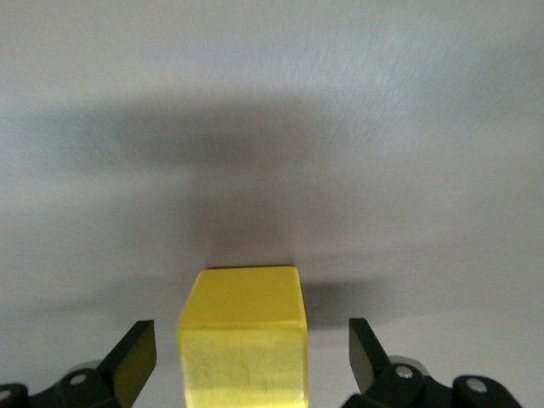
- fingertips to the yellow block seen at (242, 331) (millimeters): 46
